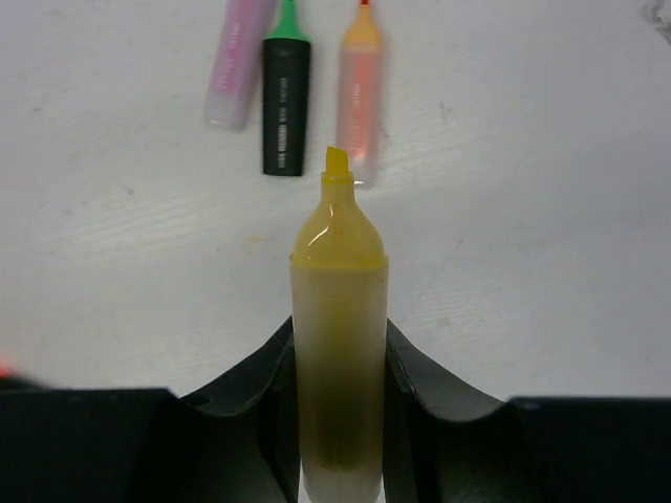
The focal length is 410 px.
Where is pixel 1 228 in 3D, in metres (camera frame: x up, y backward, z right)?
(0.019, -0.260, -0.218)

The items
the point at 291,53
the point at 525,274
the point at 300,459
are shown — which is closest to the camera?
the point at 300,459

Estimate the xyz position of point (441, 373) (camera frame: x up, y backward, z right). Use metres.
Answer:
(-0.026, -0.092, 0.022)

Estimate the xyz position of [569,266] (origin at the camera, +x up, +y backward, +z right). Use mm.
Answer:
(-5, -246, 136)

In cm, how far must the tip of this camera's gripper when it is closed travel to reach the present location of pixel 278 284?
11.3

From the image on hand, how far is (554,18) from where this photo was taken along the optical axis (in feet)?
0.749

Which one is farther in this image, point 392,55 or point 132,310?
point 132,310

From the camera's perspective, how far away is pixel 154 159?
9.82 inches

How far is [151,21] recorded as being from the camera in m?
0.239

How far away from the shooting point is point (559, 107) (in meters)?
0.234

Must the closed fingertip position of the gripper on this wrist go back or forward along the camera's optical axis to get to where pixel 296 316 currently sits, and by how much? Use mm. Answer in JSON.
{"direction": "back", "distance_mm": 46}

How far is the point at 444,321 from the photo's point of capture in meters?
0.254

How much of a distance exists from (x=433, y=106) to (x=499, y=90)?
3.8 centimetres

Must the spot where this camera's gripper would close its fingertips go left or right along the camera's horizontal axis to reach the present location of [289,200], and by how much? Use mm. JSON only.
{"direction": "left", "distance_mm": 31}

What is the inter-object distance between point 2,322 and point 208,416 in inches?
12.28

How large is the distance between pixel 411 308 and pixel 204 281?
130 millimetres

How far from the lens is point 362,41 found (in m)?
0.224

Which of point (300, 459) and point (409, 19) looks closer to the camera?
point (300, 459)

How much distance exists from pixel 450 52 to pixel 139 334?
25.6 cm

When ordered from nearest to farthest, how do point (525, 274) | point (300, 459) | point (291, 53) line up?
1. point (300, 459)
2. point (291, 53)
3. point (525, 274)

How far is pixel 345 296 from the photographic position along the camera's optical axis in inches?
3.84

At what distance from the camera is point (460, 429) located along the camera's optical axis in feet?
0.139

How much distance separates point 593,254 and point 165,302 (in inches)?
10.44

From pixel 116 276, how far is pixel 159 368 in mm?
65

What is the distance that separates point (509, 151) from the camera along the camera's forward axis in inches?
9.40

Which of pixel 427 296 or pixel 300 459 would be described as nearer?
pixel 300 459

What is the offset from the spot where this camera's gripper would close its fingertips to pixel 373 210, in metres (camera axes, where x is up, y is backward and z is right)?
(0.047, -0.097, 0.019)
